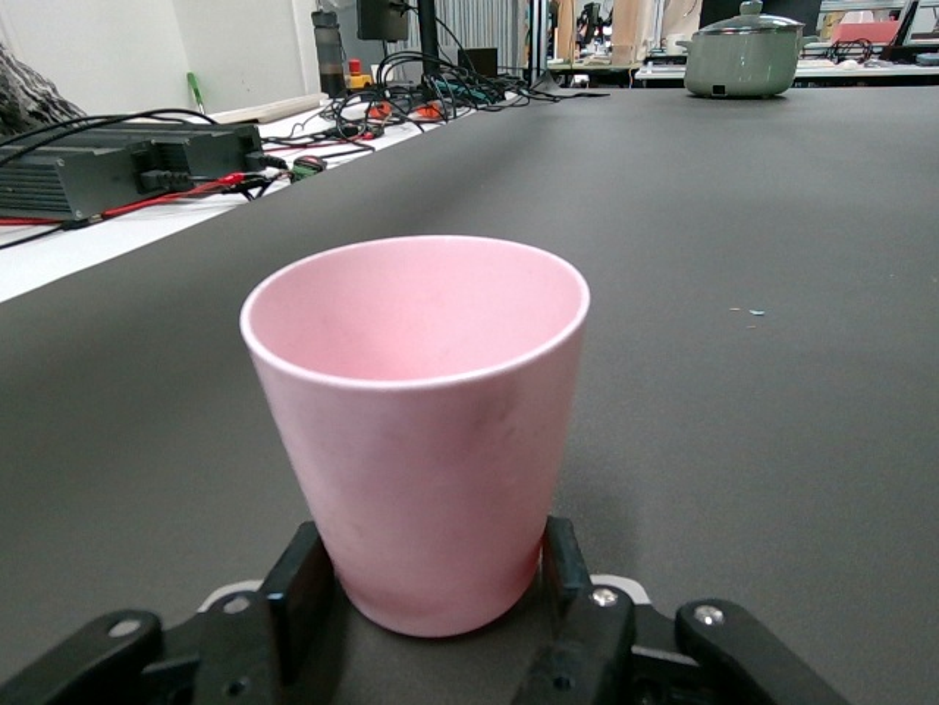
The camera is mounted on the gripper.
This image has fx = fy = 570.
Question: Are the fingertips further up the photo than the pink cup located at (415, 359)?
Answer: No.

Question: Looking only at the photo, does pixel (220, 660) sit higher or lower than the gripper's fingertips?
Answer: Pixel (220, 660) is lower in the photo.

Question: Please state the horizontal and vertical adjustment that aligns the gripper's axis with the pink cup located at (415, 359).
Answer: I'd say 6 mm to the left and 62 mm up.

